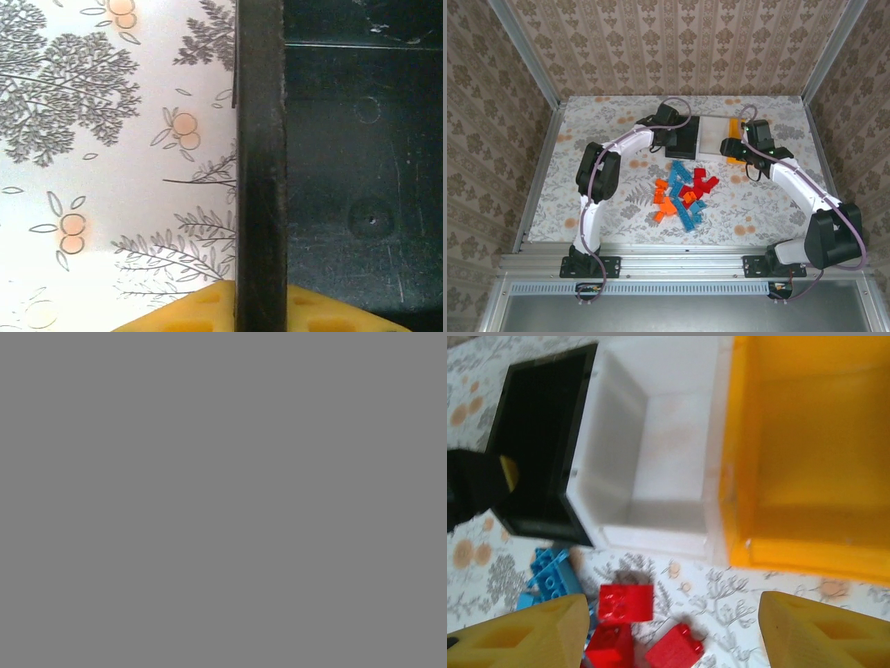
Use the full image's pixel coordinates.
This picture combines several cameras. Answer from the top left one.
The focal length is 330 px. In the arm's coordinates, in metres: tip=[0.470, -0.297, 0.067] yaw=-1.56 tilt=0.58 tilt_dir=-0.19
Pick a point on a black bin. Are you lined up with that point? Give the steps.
Black bin: at (375, 161)
Going straight down, the gripper lands at: (257, 298)
Gap right in the picture ≈ 0.057 m
Gap up in the picture ≈ 0.045 m
Picture right, in the arm's axes = (cos(yaw), sin(yaw)) = (cos(-1.56), sin(-1.56)) = (0.011, -1.000)
Picture up, in the arm's axes = (-sin(yaw), cos(yaw)) = (1.000, 0.011)
Move = gap right × picture right + gap up × picture up = 0.057 × (0.011, -1.000) + 0.045 × (1.000, 0.011) = (0.046, -0.057) m
New position = tip + move = (0.470, -0.297) + (0.046, -0.057) = (0.516, -0.354) m
Distance to move = √(0.046² + (-0.057)²) = 0.073 m
Lined up (within 0.02 m)? 0.073 ≥ 0.02, so no
